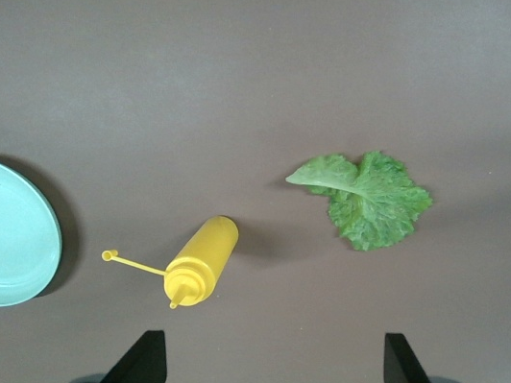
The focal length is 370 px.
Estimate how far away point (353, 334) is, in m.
0.510
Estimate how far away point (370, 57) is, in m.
0.418
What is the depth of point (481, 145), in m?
0.441
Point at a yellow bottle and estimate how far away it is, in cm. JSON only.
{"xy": [192, 274], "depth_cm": 33.4}
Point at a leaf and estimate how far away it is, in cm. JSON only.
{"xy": [376, 206], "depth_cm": 44.4}
